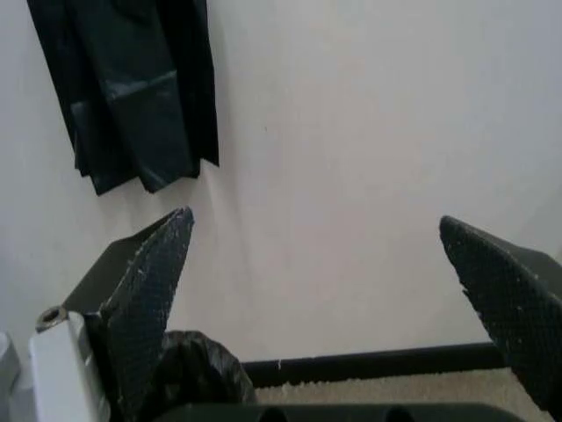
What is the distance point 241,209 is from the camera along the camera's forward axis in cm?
55.6

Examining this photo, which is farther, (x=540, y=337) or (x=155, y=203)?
(x=155, y=203)

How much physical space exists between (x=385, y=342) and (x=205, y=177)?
470 mm

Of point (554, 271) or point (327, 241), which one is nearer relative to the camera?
point (554, 271)

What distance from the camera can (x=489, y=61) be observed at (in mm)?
479

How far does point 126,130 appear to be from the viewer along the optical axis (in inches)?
17.53

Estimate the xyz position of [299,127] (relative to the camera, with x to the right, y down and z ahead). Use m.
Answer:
(0.039, -0.115, 0.513)

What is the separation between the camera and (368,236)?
0.56 m

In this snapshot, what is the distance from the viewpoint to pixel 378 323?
615mm

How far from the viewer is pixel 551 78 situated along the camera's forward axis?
484 mm

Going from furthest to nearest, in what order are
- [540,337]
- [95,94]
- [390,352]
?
1. [390,352]
2. [95,94]
3. [540,337]

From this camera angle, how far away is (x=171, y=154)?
479 millimetres

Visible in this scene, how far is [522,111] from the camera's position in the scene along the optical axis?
499mm

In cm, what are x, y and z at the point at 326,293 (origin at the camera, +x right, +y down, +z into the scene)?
(10.3, 12.7, 59.9)

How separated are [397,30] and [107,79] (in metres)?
0.46

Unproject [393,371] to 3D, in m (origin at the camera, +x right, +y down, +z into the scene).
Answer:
(0.263, 0.268, 0.636)

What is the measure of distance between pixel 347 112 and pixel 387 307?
0.32m

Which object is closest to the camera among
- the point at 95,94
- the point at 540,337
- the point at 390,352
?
the point at 540,337

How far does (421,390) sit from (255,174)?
497 mm

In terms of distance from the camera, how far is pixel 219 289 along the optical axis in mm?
601

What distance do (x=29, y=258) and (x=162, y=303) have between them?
684mm

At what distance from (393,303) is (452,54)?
1.219 ft

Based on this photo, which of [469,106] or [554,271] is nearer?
[554,271]
